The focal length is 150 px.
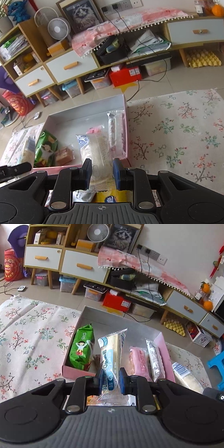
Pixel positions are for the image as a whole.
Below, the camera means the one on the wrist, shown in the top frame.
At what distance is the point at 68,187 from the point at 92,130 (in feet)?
0.938

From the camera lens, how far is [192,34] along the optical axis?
0.804 metres

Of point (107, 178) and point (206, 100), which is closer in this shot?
point (107, 178)

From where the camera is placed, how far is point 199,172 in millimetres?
217

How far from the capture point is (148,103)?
39.8cm

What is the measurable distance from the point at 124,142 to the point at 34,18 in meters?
1.239

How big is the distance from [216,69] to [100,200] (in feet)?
3.752

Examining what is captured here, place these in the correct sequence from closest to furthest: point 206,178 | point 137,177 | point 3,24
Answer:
point 137,177
point 206,178
point 3,24

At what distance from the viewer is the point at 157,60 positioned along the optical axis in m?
0.972

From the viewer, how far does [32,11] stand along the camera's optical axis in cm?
93.3

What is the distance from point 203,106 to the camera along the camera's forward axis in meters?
0.319

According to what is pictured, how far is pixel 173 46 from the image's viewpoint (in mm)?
883

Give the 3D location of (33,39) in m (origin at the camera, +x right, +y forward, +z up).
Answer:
(-0.580, 0.930, 0.571)

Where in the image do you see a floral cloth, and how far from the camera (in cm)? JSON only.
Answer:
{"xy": [192, 135], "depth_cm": 27.8}

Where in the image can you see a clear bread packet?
[97,153]

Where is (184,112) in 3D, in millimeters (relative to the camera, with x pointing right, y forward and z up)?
(176, 330, 2)

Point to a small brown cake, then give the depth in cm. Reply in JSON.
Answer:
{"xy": [64, 154], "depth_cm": 32.7}

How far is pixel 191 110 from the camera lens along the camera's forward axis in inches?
12.87

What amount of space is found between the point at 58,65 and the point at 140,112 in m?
0.871

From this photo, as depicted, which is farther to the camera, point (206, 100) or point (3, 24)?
point (3, 24)
